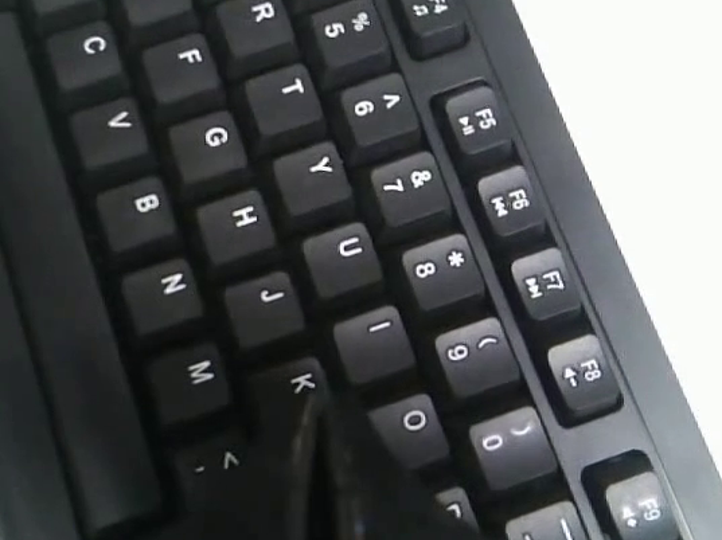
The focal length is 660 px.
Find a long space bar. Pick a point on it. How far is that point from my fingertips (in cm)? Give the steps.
Where the fingertips would meet: at (319, 477), depth: about 12.0 cm
Long space bar: at (30, 265), depth: about 14.1 cm
Forward = object depth - fingertip depth = 14.1 - 12.0 = 2.1 cm
Right of the fingertips: about -6.1 cm
Down from the fingertips: about -3.9 cm
Total distance = sqrt(forward^2 + right^2 + down^2) = sqrt(2.1^2 + (-6.1)^2 + (-3.9)^2) = 7.5 cm
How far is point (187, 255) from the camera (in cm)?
14.1
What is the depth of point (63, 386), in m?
0.14
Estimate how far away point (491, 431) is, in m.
0.13
